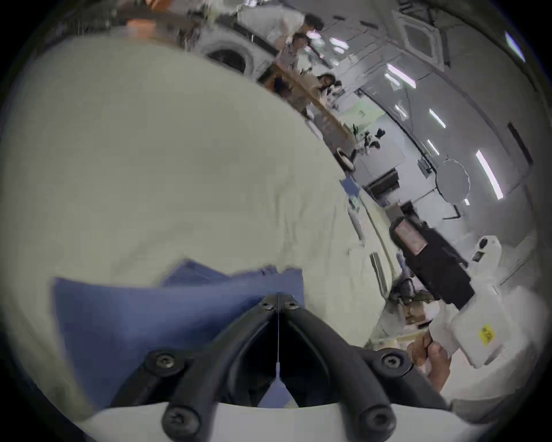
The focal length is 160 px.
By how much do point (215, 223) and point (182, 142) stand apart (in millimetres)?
130

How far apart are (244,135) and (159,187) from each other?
223 mm

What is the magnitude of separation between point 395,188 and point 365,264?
621.5 cm

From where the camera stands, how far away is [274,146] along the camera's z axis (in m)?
0.378

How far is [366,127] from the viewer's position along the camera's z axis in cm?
380.6

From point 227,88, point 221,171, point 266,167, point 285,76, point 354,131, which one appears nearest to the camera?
point 221,171

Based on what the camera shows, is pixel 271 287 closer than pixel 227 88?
Yes

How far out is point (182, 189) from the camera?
0.162 m

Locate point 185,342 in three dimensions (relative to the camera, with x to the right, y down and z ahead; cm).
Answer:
(-7.2, 9.5, 9.3)

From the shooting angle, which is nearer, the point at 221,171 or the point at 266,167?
the point at 221,171

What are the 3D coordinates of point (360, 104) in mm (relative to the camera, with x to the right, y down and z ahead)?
(2678, -3717, 3907)

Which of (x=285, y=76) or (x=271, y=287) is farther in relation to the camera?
(x=285, y=76)

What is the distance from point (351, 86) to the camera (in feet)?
14.756

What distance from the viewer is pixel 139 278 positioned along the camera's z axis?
3.85 inches

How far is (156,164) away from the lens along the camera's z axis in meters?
0.148

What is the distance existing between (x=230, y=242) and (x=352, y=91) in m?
7.517

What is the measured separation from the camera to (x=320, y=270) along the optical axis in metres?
0.270

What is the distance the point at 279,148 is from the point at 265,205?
22.0 centimetres

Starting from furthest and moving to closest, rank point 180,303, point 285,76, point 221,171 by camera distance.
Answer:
1. point 285,76
2. point 221,171
3. point 180,303

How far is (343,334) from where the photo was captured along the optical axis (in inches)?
9.07

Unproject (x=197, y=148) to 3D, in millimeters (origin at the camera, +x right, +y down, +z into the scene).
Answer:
(-112, -104, 203)

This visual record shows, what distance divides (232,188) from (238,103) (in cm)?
33.6

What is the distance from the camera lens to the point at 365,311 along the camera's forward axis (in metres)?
0.319
